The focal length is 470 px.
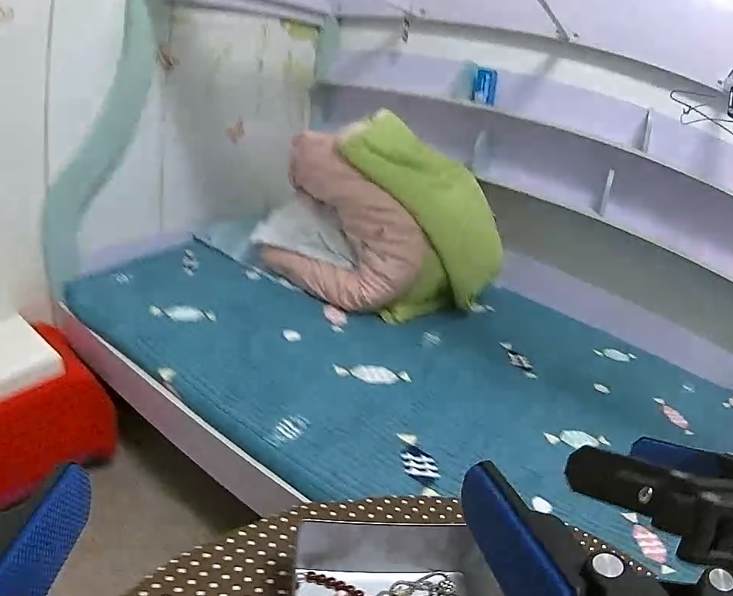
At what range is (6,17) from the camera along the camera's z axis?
747 millimetres

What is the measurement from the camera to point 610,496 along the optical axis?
5.65 inches

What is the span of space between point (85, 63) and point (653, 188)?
1716 mm

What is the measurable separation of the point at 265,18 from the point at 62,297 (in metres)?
1.193

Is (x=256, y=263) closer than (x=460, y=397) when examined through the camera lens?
No

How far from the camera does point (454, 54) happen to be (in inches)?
60.95

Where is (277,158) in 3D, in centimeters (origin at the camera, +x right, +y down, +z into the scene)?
(-33.9, -55.8, 179.3)

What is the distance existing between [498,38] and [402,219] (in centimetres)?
84.2

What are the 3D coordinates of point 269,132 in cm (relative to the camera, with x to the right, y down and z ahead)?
(-35.1, -64.1, 170.7)

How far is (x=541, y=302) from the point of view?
1639 mm

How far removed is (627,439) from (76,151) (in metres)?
1.625

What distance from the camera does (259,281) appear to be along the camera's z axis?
1389 millimetres

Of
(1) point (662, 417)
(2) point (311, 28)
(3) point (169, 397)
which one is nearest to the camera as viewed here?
(3) point (169, 397)

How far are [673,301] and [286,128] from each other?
5.162ft

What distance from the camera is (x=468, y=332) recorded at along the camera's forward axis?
134.3 cm

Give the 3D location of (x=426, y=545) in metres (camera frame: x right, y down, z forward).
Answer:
(0.050, 0.175, 0.302)

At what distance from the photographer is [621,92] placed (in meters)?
1.292

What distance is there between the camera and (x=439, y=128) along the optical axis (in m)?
1.632

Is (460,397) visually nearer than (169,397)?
No

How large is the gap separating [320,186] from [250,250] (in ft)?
1.096

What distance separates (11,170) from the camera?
93.0 centimetres

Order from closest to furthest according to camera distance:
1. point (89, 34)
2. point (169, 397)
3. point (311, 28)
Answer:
1. point (169, 397)
2. point (89, 34)
3. point (311, 28)

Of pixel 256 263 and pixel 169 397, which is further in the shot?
pixel 256 263
